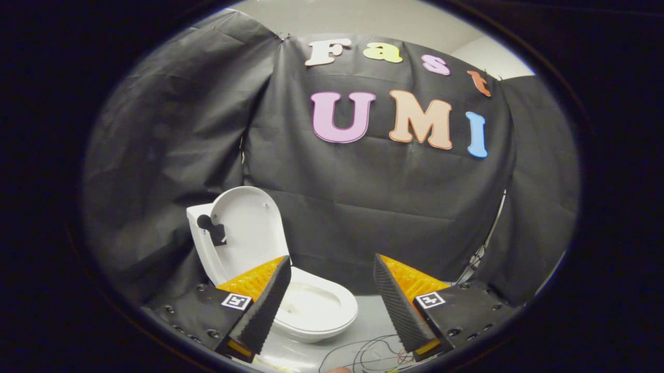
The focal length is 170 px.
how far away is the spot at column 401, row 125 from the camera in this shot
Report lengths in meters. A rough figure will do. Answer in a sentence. Looking through the camera, the spot at column 401, row 125 is about 0.67 m away.
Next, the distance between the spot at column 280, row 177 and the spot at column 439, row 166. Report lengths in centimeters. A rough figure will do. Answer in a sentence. The spot at column 280, row 177 and the spot at column 439, row 166 are 79 cm apart.
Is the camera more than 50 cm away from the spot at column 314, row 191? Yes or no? yes
